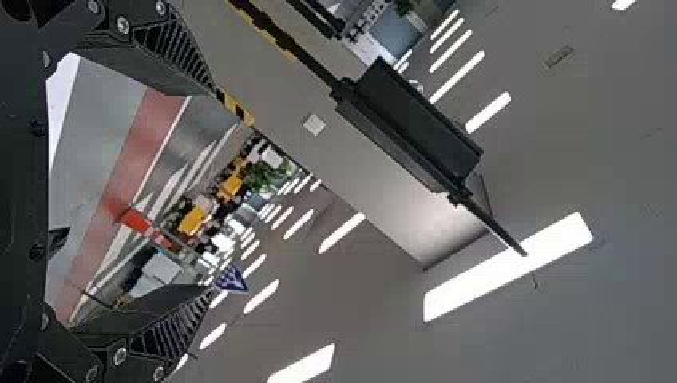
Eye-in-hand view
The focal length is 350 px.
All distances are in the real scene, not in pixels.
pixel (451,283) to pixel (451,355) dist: 0.58 meters
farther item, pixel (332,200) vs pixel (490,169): pixel (332,200)
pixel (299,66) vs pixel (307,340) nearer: pixel (299,66)
